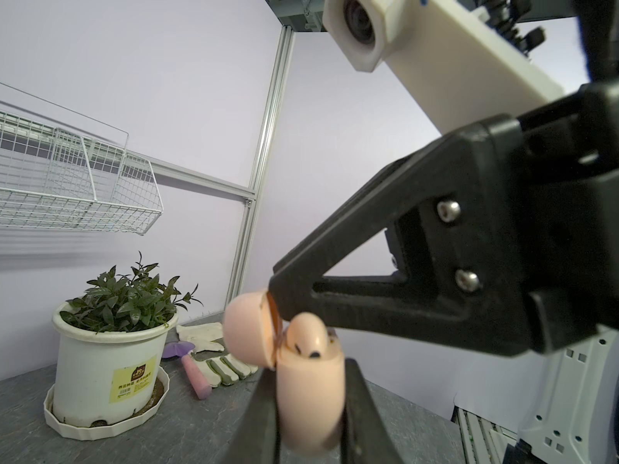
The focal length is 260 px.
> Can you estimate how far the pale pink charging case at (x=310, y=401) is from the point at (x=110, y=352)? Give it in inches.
The distance is about 16.5 in.
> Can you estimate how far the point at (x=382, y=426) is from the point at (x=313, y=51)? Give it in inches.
The distance is about 41.0 in.
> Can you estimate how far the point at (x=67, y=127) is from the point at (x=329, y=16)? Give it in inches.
The distance is about 22.0 in.
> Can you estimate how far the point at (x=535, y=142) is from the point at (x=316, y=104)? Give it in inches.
The distance is about 35.2 in.
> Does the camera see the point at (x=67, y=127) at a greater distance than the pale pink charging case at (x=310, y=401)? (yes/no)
yes
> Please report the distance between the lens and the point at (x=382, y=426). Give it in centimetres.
The point at (x=382, y=426) sits about 6.7 cm away.
